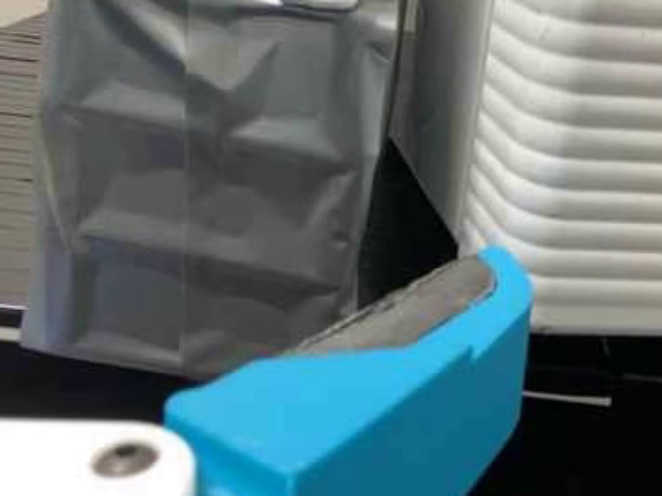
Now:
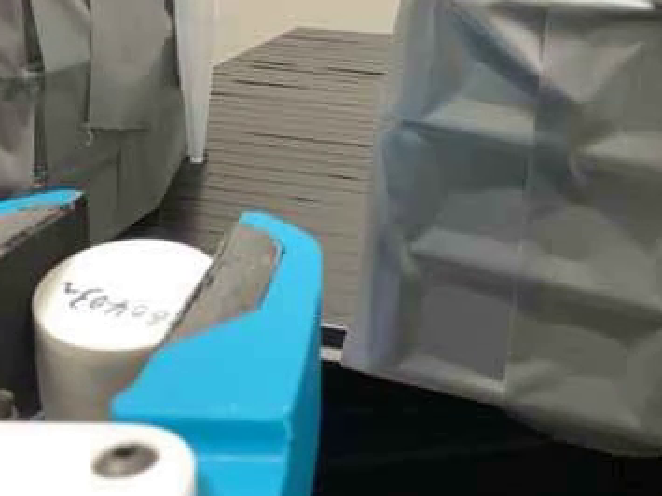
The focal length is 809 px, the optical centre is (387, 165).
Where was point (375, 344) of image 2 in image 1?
[51, 323]
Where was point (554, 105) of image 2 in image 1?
[200, 91]
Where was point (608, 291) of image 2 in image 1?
[266, 263]
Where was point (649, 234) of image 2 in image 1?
[297, 210]
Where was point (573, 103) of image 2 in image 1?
[217, 90]
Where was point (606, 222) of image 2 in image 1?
[259, 200]
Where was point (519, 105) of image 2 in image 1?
[169, 91]
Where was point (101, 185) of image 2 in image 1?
out of view
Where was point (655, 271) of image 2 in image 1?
[304, 244]
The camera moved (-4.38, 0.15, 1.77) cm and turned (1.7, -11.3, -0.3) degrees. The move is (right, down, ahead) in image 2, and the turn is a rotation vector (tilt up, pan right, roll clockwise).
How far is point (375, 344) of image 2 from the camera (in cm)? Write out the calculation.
Same point in image 1: (51, 323)
Lens distortion: small
Without the rotation = (51, 323) rotated by (-1.7, 11.3, 0.3) degrees = (224, 337)
Shift in x = 224 − 375 = -151 px
Pixels from centre = 224 − 387 = -163 px
Depth = (focal length × move right − pixels from centre × move ahead) / shift = (809 × (-4.38) − (-163) × 1.77) / (-151) = (-3543.42 − (-288.51)) / (-151) = -3254.91 / (-151) = 21.6 cm
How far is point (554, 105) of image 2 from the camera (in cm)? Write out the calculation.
Same point in image 1: (200, 91)
Lens distortion: small
Without the rotation = (200, 91) rotated by (-1.7, 11.3, 0.3) degrees = (363, 116)
Shift in x = 363 − 554 = -191 px
Pixels from centre = 363 − 387 = -24 px
Depth = (focal length × move right − pixels from centre × move ahead) / shift = (809 × (-4.38) − (-24) × 1.77) / (-191) = (-3543.42 − (-42.48)) / (-191) = -3500.94 / (-191) = 18.3 cm
